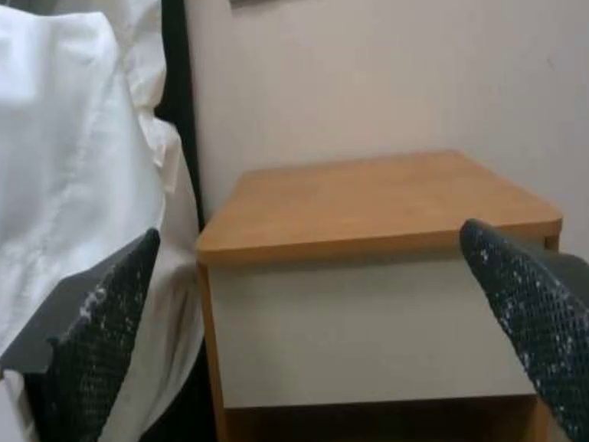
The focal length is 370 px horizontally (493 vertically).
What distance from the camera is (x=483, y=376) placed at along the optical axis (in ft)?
1.49

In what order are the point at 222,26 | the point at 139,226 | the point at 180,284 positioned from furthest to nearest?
the point at 222,26, the point at 180,284, the point at 139,226

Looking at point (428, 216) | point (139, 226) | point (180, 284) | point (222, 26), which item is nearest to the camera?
point (139, 226)

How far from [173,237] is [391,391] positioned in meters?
0.33

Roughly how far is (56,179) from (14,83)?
1.35 inches

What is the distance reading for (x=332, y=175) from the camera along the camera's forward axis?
630 millimetres

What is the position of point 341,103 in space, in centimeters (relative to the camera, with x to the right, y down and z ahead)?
(8.8, -16.6, 70.3)

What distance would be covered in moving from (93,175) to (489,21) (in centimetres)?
70.2

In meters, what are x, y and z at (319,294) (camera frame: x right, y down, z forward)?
(0.029, 0.064, 0.440)

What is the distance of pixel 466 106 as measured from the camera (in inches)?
27.45

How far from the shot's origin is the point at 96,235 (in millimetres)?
172

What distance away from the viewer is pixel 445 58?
67.9 cm

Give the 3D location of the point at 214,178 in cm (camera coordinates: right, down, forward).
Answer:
(-16.3, -6.5, 74.7)

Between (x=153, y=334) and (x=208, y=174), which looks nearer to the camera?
(x=153, y=334)

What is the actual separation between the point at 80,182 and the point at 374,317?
13.78 inches

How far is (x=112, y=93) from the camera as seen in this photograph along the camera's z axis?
0.584 ft

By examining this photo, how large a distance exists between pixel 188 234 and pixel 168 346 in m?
0.15

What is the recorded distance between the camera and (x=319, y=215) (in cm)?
47.1

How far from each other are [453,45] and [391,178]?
25.3cm

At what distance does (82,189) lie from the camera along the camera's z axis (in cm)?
16.9

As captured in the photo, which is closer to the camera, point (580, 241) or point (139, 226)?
point (139, 226)

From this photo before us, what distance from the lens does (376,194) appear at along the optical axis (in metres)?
0.52

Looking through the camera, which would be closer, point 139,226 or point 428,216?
point 139,226
